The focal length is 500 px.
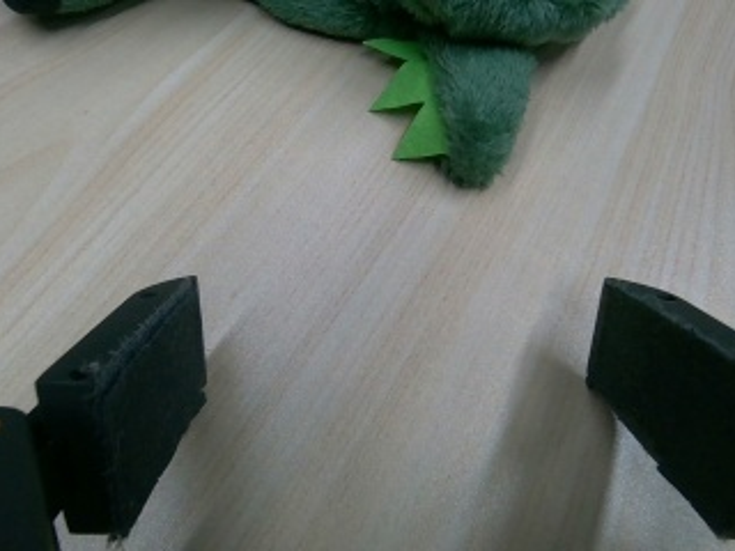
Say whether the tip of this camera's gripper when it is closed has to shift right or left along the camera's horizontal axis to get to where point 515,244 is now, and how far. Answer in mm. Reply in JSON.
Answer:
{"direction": "right", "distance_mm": 29}

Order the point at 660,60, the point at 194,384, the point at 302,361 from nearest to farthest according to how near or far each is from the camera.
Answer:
1. the point at 194,384
2. the point at 302,361
3. the point at 660,60

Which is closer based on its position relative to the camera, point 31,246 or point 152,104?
point 31,246

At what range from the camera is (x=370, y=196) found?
125 mm

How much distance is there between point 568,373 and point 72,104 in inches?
5.78

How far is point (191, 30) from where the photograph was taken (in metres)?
0.154

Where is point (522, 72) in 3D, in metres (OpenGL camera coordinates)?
(0.039, 0.051, -0.126)

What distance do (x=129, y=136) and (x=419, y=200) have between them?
0.262ft

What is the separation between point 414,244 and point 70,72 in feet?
0.377

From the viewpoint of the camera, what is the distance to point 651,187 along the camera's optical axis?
0.129 m

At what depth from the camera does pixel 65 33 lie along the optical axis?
6.00 inches

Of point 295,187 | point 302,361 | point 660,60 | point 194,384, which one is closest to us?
point 194,384

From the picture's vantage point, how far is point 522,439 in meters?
0.098

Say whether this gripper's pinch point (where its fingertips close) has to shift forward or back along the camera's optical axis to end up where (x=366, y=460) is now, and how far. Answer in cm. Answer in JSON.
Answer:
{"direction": "back", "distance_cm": 1.8}

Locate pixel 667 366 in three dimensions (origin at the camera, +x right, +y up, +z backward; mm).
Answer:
(43, -13, -73)

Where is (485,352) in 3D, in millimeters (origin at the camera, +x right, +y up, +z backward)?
(25, -16, -107)

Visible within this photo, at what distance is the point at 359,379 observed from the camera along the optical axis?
10.3 cm

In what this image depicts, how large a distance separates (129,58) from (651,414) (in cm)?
16.0

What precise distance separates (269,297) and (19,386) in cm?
5.4

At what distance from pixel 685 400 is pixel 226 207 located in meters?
0.101

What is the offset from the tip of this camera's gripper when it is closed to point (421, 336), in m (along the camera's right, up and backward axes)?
(0.005, -0.006, 0.006)

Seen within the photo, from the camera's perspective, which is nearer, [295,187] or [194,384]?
[194,384]

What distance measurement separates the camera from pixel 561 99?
0.468ft

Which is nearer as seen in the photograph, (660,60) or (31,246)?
(31,246)

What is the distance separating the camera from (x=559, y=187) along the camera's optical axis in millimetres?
128

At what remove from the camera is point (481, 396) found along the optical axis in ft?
0.336

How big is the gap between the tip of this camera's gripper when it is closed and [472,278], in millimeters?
19
